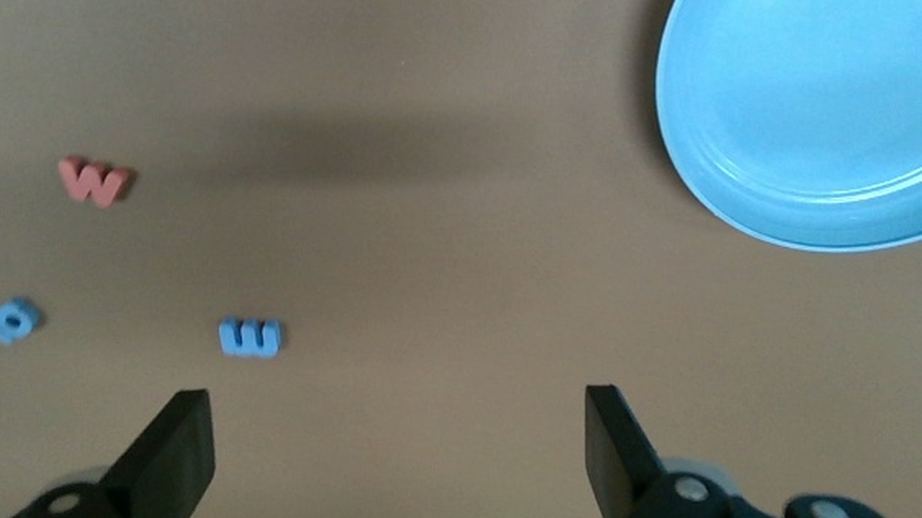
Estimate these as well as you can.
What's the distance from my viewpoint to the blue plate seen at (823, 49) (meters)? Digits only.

0.291

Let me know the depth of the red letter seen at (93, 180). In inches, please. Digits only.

13.7

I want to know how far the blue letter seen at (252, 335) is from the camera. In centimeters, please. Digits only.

38.9

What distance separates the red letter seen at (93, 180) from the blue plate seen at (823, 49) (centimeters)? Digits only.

37.9

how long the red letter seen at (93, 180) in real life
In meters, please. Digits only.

0.037

